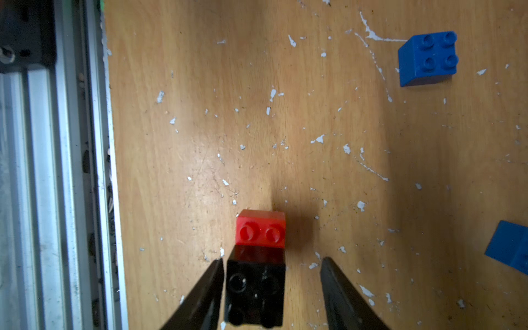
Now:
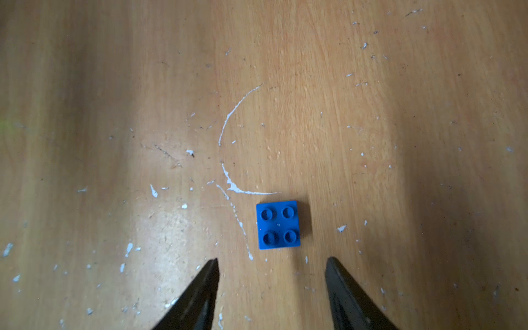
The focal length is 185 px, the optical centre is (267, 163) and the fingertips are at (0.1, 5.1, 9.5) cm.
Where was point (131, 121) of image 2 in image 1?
out of view
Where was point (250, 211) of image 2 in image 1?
[389, 57]
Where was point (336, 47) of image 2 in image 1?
out of view
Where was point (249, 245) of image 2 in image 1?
[388, 89]
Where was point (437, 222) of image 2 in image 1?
out of view
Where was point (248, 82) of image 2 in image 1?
out of view
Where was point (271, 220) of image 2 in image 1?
[429, 49]
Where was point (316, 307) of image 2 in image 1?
[452, 142]
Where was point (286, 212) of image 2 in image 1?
[445, 41]
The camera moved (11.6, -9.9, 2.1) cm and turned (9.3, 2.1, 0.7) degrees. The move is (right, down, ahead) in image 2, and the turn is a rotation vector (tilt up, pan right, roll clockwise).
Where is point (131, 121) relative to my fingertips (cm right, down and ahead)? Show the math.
Same point in image 1: out of view, so can't triangulate
Depth by eye: about 17.5 cm
Right of the camera: about -12.9 cm
Down from the camera: about -3.7 cm
From the fingertips = (right, down, depth) - fingertips = (-12.9, -3.7, 17.5) - (0.1, 5.1, 9.5) = (-13.0, -8.8, 8.0) cm
Would closing now pinch that exact spot? no
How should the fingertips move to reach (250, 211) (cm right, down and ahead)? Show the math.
Same point in image 1: (389, 57)
Lens distortion: small
Corrected for the turn = (389, 57) rotated by (-9.3, -2.1, -0.7) degrees = (370, 94)
Parallax in x = 370 - 250 = 120 px
Pixels from centre = 370 - 267 = 103 px
Depth = (focal length * move right - pixels from centre * move ahead) / parallax = (185 * 11.6 - 103 * 2.1) / 120 = (2146 - 216.3) / 120 = 1929.7 / 120 = 16.1 cm
Right of the camera: about -1.5 cm
Down from the camera: about 3.9 cm
From the fingertips = (right, down, depth) - fingertips = (-1.5, 3.9, 16.1) - (0.1, 5.1, 9.5) = (-1.6, -1.2, 6.6) cm
Would closing now pinch that exact spot? no
